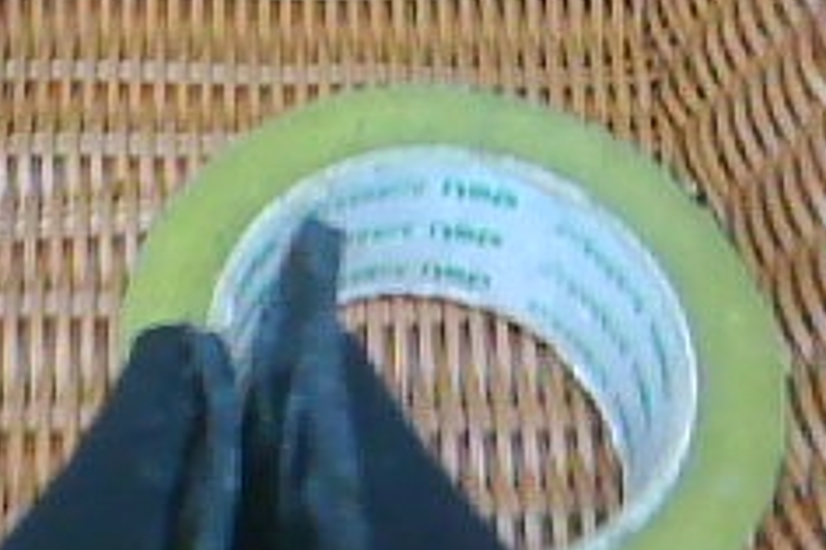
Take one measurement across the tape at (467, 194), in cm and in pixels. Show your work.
Actual size ~ 10.7 cm
Edges: (229, 146), (771, 494)
Apparent size = sqrt((771 - 229)**2 + (494 - 146)**2) = 644 px
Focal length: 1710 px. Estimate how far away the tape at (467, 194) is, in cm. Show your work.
Distance = focal length * actual size / apparent size = 1710 * 10.7 / 644 = 28.4 cm
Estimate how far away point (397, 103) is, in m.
0.313
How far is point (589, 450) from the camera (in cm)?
33.0
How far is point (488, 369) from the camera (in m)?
0.340
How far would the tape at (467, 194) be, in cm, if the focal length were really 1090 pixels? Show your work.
Distance = focal length * actual size / apparent size = 1090 * 10.7 / 644 = 18.1 cm
